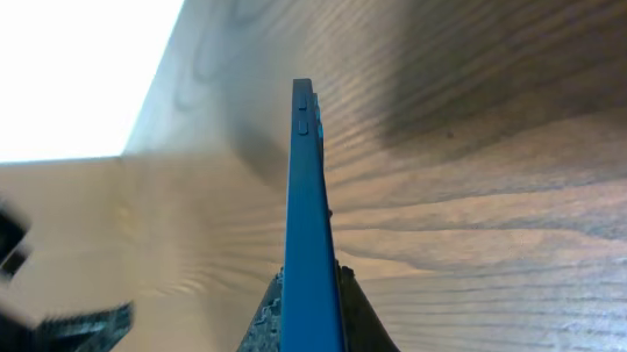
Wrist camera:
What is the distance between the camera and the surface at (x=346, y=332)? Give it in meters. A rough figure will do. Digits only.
0.07

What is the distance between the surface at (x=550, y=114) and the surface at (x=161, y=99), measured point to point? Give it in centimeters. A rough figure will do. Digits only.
54

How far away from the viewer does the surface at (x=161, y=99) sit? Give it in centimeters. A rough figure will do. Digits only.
57

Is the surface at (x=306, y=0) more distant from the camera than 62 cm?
No

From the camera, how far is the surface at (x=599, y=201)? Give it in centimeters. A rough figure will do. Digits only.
13

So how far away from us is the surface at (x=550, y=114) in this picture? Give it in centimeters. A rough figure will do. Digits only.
14

